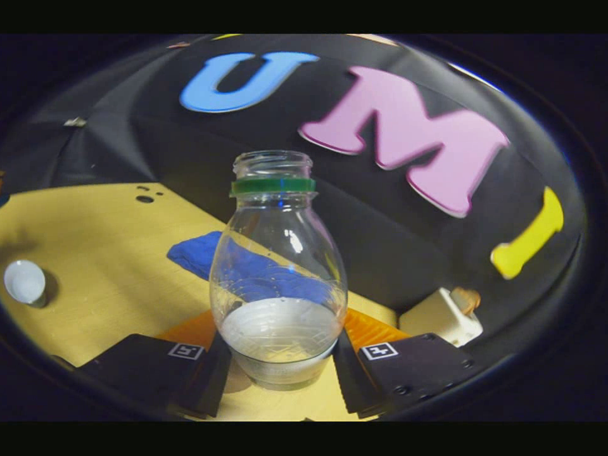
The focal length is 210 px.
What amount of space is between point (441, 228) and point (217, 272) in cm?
37.4

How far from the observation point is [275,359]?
0.08 metres

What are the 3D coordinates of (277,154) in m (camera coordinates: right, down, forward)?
(-0.010, -0.035, 0.078)

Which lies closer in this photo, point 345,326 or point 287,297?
point 287,297

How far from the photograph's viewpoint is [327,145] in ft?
1.08

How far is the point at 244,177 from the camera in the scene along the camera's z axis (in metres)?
0.08

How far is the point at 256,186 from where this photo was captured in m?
0.08

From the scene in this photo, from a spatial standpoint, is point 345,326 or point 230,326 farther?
point 345,326

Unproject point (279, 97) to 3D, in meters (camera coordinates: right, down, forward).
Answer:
(-0.038, -0.284, 0.310)

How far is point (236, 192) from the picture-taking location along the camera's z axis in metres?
0.08

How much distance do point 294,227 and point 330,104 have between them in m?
0.33

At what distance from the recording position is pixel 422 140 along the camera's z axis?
10.59 inches

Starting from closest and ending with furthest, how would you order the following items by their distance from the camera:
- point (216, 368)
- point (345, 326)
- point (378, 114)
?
point (216, 368)
point (345, 326)
point (378, 114)

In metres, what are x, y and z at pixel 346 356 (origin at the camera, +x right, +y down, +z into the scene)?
(0.023, 0.072, 0.079)

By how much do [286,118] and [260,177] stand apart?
321 millimetres

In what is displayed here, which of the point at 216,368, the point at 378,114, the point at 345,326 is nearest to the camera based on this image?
the point at 216,368

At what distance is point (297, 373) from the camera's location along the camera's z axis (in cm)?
8.5

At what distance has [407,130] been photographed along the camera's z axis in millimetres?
271

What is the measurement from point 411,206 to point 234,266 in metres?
0.33

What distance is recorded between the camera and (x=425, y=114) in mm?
248

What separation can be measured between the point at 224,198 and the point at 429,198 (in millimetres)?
431

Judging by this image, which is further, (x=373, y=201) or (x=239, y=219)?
(x=373, y=201)

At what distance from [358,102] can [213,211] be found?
1.410ft
